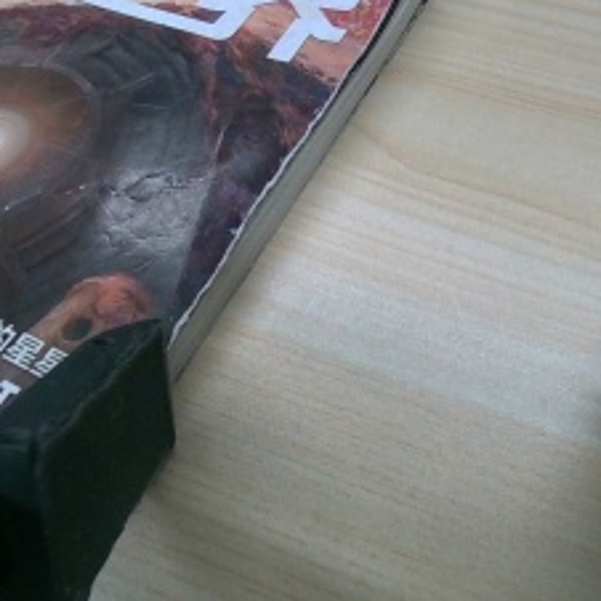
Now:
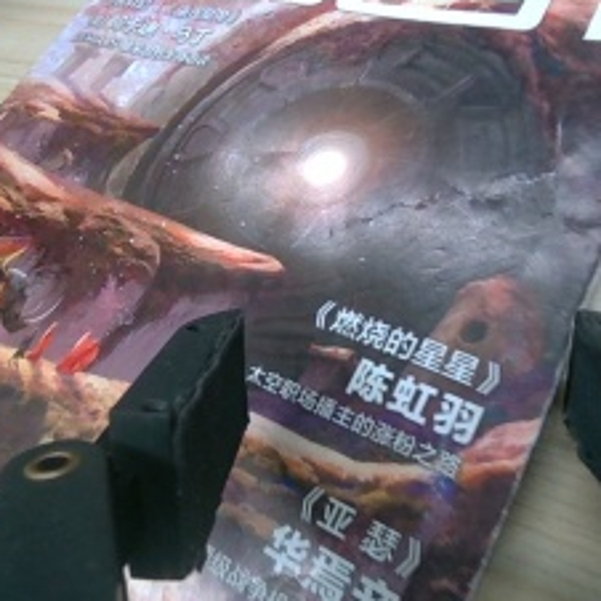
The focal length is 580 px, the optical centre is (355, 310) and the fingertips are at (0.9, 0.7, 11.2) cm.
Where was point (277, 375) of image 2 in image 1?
out of view
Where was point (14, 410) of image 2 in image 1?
out of view
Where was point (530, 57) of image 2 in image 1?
[213, 65]
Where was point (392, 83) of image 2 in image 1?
[75, 70]
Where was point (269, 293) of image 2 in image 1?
out of view
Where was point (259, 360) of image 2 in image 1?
out of view
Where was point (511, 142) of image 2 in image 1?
[172, 143]
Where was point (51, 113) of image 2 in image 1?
out of view
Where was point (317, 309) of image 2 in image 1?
out of view
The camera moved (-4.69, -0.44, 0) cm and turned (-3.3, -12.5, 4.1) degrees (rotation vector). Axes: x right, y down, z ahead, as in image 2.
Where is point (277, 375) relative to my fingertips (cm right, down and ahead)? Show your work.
Match in image 1: out of view, so can't triangulate
Depth ≈ 11.2 cm
Right of the camera = (x − centre x) × depth ÷ focal length = (277 − 355) × 11.2 ÷ 580 = -1.5 cm
Down from the camera = (y − centre y) × depth ÷ focal length = (375 − 310) × 11.2 ÷ 580 = 1.3 cm
From the fingertips = (right, down, depth) − fingertips = (-1.5, 1.3, 11.2) − (0.9, 0.7, 11.2) = (-2.4, 0.6, 0.0) cm
Between the fingers? maybe
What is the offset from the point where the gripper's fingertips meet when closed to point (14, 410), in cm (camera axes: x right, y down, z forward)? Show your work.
Match in image 1: out of view, so can't triangulate
Depth ≈ 11.8 cm
Right of the camera = (x − centre x) × depth ÷ focal length = (14 − 355) × 11.8 ÷ 580 = -6.9 cm
Down from the camera = (y − centre y) × depth ÷ focal length = (410 − 310) × 11.8 ÷ 580 = 2.0 cm
From the fingertips = (right, down, depth) − fingertips = (-6.9, 2.0, 11.8) − (0.9, 0.7, 11.2) = (-7.8, 1.3, 0.6) cm
Between the fingers? no
